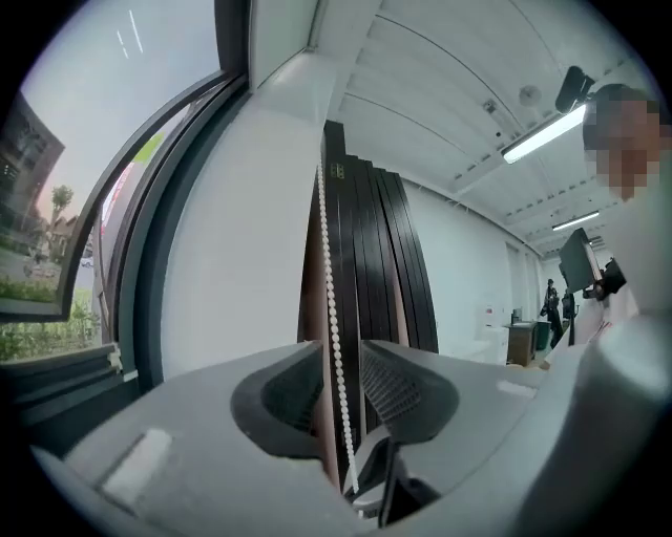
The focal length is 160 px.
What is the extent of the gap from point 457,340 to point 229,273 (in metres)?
2.19

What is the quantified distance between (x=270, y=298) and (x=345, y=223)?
0.22 meters

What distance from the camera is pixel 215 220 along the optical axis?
245 millimetres

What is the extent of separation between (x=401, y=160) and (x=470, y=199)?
1362mm

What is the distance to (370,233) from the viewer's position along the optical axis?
0.48 metres

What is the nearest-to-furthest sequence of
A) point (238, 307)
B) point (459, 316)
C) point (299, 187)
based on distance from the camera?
1. point (238, 307)
2. point (299, 187)
3. point (459, 316)

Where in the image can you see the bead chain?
[327,262]

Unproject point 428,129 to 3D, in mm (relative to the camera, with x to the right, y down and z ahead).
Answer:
(925, -1376, 1173)

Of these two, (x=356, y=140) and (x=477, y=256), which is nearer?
(x=356, y=140)

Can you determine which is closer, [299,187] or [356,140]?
[299,187]

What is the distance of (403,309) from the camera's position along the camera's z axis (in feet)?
1.54

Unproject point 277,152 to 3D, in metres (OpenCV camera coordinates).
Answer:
(-0.138, -0.262, 0.310)

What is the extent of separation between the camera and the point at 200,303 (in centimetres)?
21.2

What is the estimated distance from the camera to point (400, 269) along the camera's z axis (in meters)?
0.49

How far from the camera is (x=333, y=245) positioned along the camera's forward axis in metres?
0.33

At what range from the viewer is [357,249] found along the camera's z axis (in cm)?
45.9

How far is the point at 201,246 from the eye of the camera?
22.9cm

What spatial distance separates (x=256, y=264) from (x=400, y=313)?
0.42 metres
